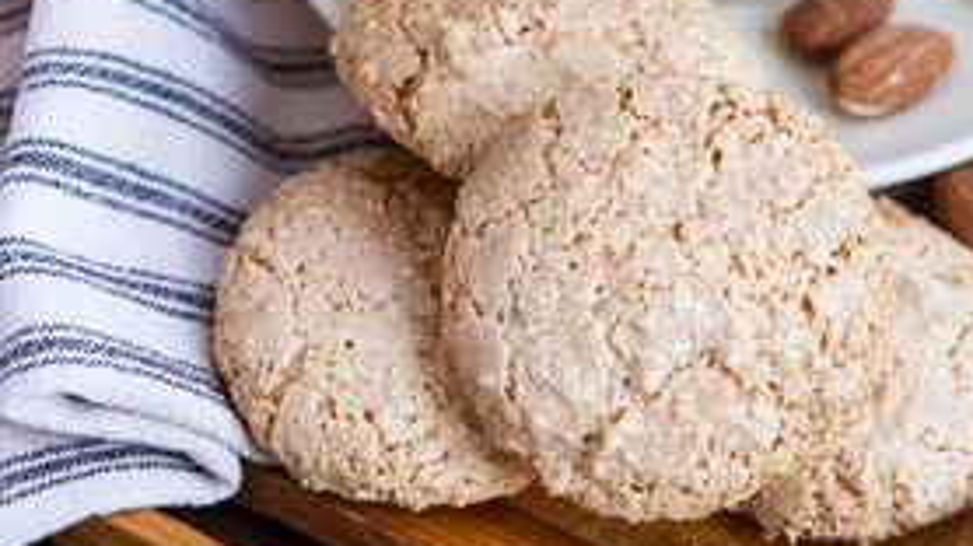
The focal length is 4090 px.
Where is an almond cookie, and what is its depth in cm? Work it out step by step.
Position in the image: (666, 295)
Edge pixels: (446, 309), (887, 281)
Span in pixels = √((887 − 446)² + (309 − 281)²) = 442 px
True span ≈ 6.0 cm
Depth = focal length × true span / span in pixels = 4090 × 6.0 / 442 = 55.5 cm
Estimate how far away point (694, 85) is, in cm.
57.1
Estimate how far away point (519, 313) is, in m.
0.553
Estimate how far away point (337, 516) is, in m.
0.575
